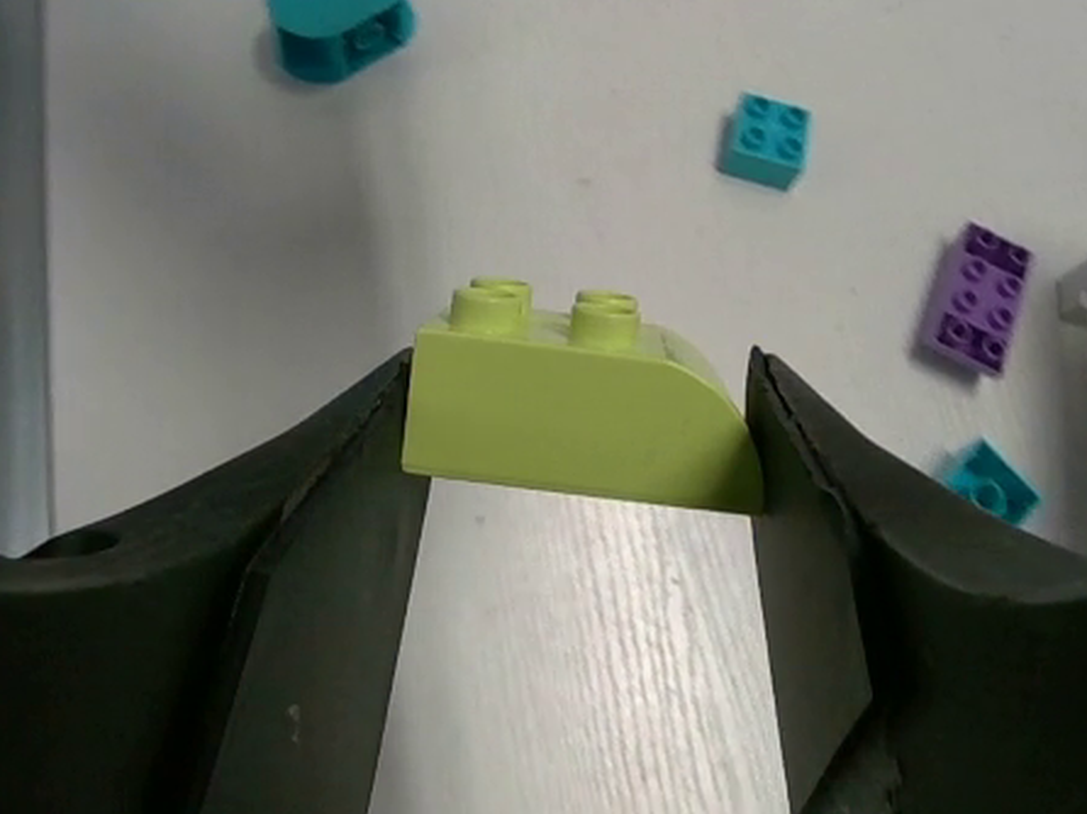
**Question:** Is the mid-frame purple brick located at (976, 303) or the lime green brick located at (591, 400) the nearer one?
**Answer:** lime green brick

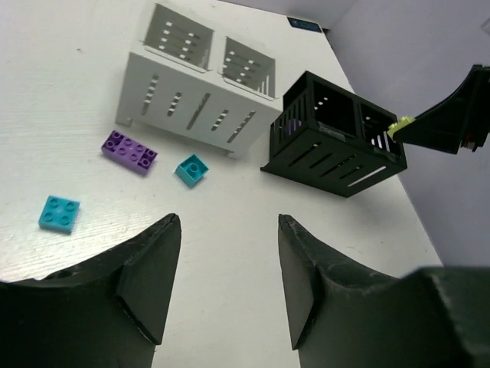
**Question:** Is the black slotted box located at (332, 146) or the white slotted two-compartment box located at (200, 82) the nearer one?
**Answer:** white slotted two-compartment box

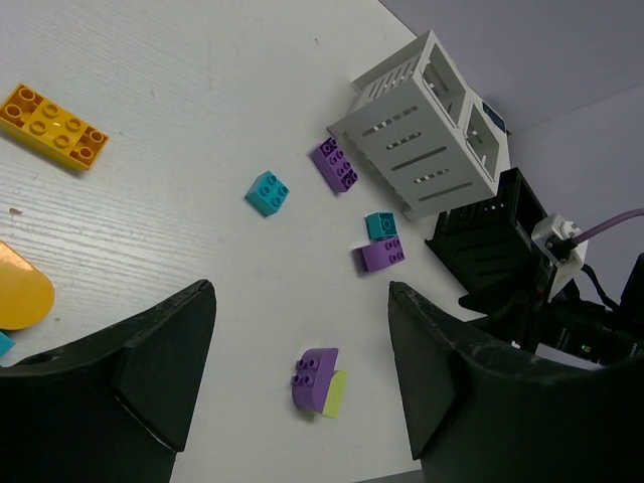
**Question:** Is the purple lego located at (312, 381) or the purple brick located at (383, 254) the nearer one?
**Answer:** purple lego

